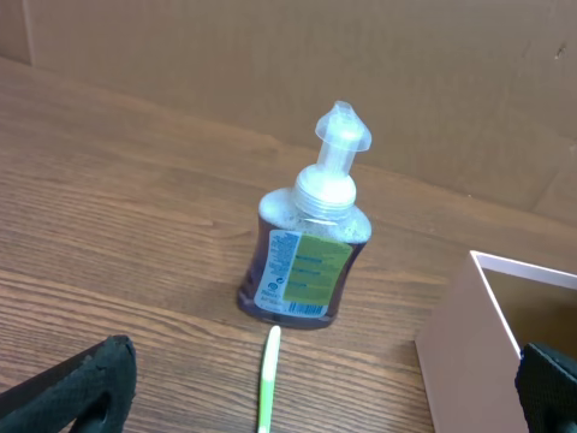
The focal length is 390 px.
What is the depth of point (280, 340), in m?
0.297
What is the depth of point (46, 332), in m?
0.249
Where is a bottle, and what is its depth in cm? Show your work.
Position in the image: (313, 223)
Endpoints: (265, 195), (368, 239)
Apparent size = sqrt((368 - 265)**2 + (239 - 195)**2) = 112 px
True size ~ 7.7 cm
Distance from the camera = focal length * true size / apparent size = 390 * 7.7 / 112 = 26.8 cm
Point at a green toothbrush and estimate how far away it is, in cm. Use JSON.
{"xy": [273, 340], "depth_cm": 28.4}
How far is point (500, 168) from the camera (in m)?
0.613
